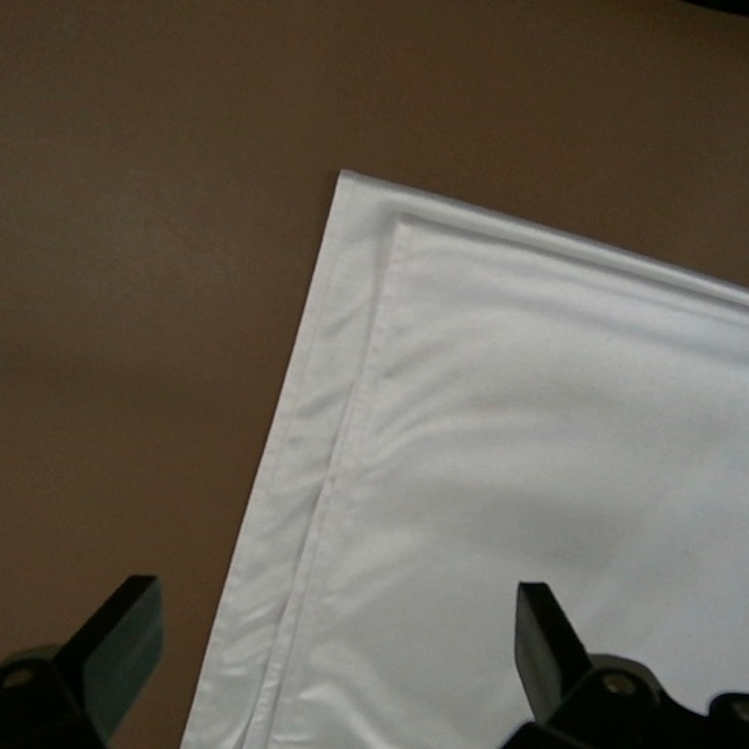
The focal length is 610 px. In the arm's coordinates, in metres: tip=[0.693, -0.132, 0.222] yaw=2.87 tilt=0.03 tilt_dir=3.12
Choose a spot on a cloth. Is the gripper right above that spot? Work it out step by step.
Cloth: pixel (520, 401)
Going straight down, the gripper lands at: (351, 451)
Error right in the image: about 0.108 m
Error up in the image: about 0.029 m
Image right, in the arm's axes = (cos(yaw), sin(yaw)) = (cos(2.87), sin(2.87)) = (-0.963, 0.268)
Image up, in the arm's axes = (-sin(yaw), cos(yaw)) = (-0.268, -0.963)
Move = error right * image right + error up * image up = 0.108 * (-0.963, 0.268) + 0.029 * (-0.268, -0.963) = (-0.112, 0.001) m
Target = tip + move = (0.693, -0.132) + (-0.112, 0.001) = (0.581, -0.131) m
Length of the move = sqrt((-0.112)^2 + 0.001^2) = 0.112 m
Lined up (within 0.02 m)? 0.112 >= 0.02, so no
